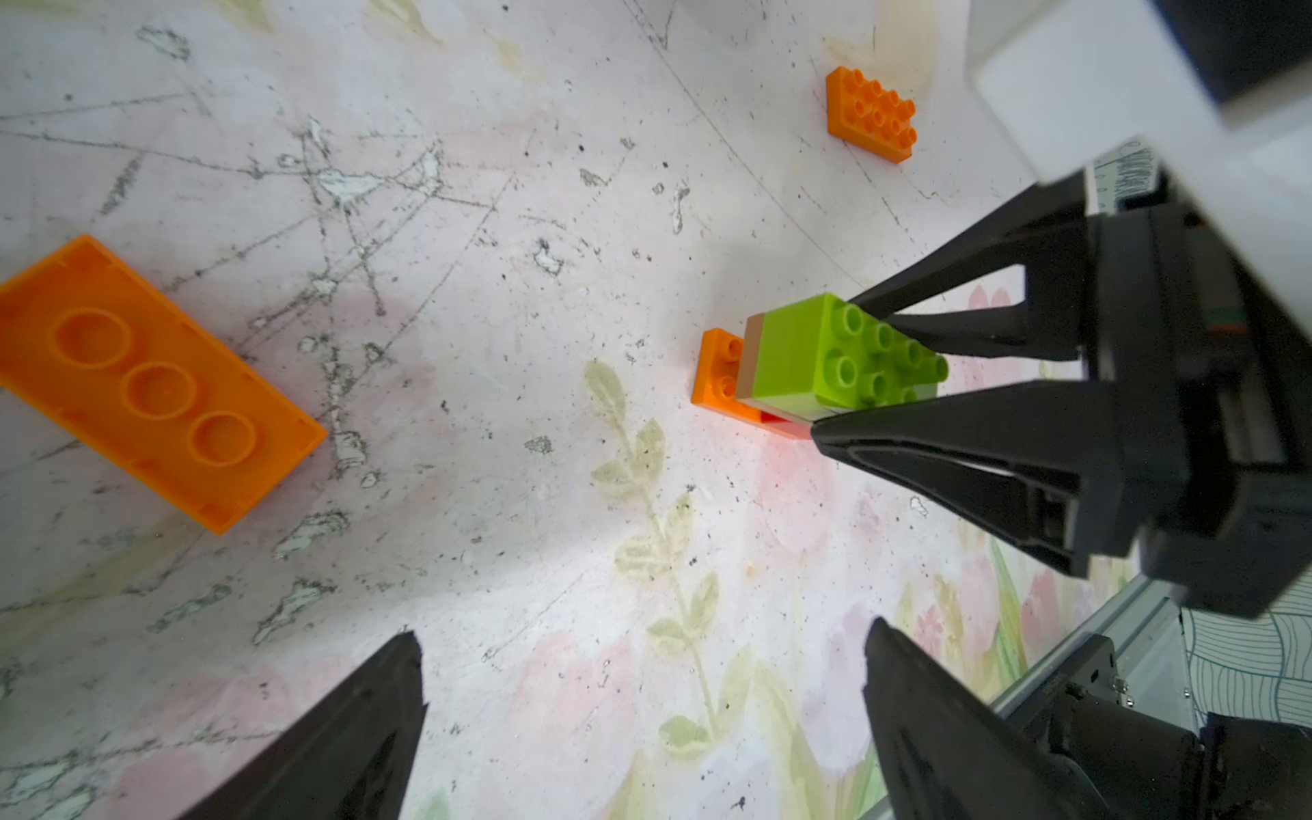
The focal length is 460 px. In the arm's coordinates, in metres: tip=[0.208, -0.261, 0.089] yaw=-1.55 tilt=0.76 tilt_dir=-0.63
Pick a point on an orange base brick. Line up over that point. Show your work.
Orange base brick: pixel (721, 370)
Where the gripper would land: (536, 576)
Offset right in the picture ≈ 0.076 m
Offset up in the picture ≈ 0.073 m
Picture right, in the arm's axes = (cos(yaw), sin(yaw)) = (cos(-1.55), sin(-1.55)) = (0.021, -1.000)
Picture up, in the arm's axes = (-sin(yaw), cos(yaw)) = (1.000, 0.021)
Move = offset right * picture right + offset up * picture up = 0.076 * (0.021, -1.000) + 0.073 * (1.000, 0.021) = (0.075, -0.074) m
New position = tip + move = (0.208, -0.261) + (0.075, -0.074) = (0.283, -0.335) m
Length of the move = sqrt(0.075^2 + (-0.074)^2) = 0.105 m
Lined up already (within 0.02 m)? 0.105 >= 0.02, so no
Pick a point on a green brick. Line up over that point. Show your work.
Green brick: pixel (801, 347)
Where the gripper would land: (536, 576)
Offset right in the picture ≈ 0.068 m
Offset up in the picture ≈ 0.073 m
Picture right, in the arm's axes = (cos(yaw), sin(yaw)) = (cos(-1.55), sin(-1.55)) = (0.021, -1.000)
Picture up, in the arm's axes = (-sin(yaw), cos(yaw)) = (1.000, 0.021)
Move = offset right * picture right + offset up * picture up = 0.068 * (0.021, -1.000) + 0.073 * (1.000, 0.021) = (0.074, -0.066) m
New position = tip + move = (0.208, -0.261) + (0.074, -0.066) = (0.282, -0.327) m
Length of the move = sqrt(0.074^2 + (-0.066)^2) = 0.099 m
Lined up already (within 0.02 m)? 0.099 >= 0.02, so no
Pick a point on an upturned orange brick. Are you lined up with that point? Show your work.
Upturned orange brick: pixel (142, 383)
Where the gripper would land: (536, 576)
Offset right in the picture ≈ -0.099 m
Offset up in the picture ≈ 0.056 m
Picture right, in the arm's axes = (cos(yaw), sin(yaw)) = (cos(-1.55), sin(-1.55)) = (0.021, -1.000)
Picture up, in the arm's axes = (-sin(yaw), cos(yaw)) = (1.000, 0.021)
Move = offset right * picture right + offset up * picture up = -0.099 * (0.021, -1.000) + 0.056 * (1.000, 0.021) = (0.054, 0.100) m
New position = tip + move = (0.208, -0.261) + (0.054, 0.100) = (0.262, -0.161) m
Length of the move = sqrt(0.054^2 + 0.100^2) = 0.114 m
Lined up (within 0.02 m)? 0.114 >= 0.02, so no
